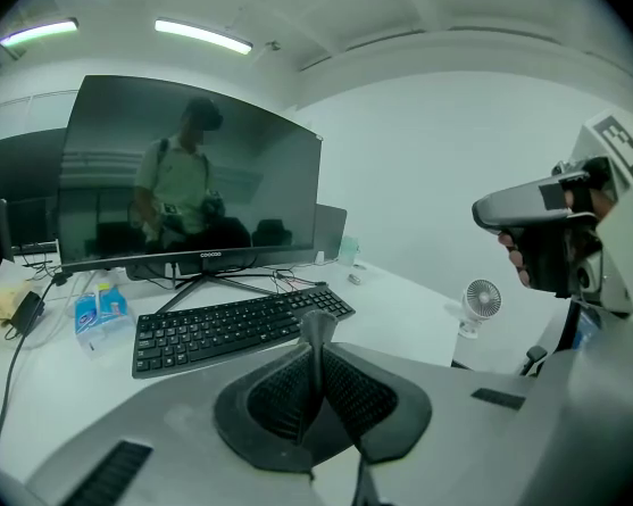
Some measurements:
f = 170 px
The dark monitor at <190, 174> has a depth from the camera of 26.7 centimetres.
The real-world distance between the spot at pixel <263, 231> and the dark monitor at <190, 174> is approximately 20.6 centimetres.
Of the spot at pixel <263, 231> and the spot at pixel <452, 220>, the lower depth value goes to the spot at pixel <263, 231>.
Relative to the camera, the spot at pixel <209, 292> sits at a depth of 36.5 centimetres.
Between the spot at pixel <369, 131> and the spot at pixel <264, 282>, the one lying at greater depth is the spot at pixel <369, 131>.
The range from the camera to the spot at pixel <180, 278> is 38.7 centimetres.
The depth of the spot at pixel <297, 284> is 51.6 centimetres.
